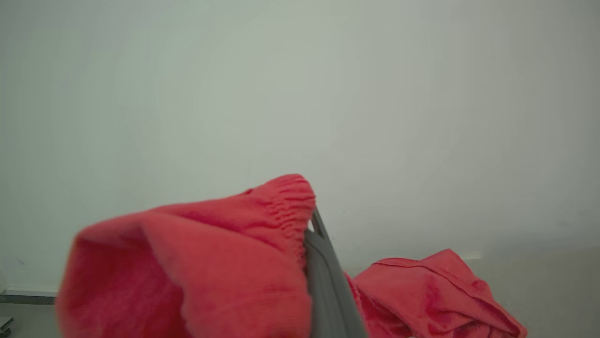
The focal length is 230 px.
For this image, determine the depth of pixel [193, 188]. Tell me briefly.
=> Close to 24.8in.
How far is pixel [432, 218] from me, looking through this camera? Tell me briefly.
=> 24.5in.
How far is it from pixel [476, 184] over to pixel [515, 51]? Tell me briefly.
=> I'd say 12.3in.
Depth to pixel [476, 184], please. Tell me briefly.
=> 22.9in or so.
Distance of pixel [190, 158] from the lens? Tell me briefly.
=> Estimated at 23.7in.
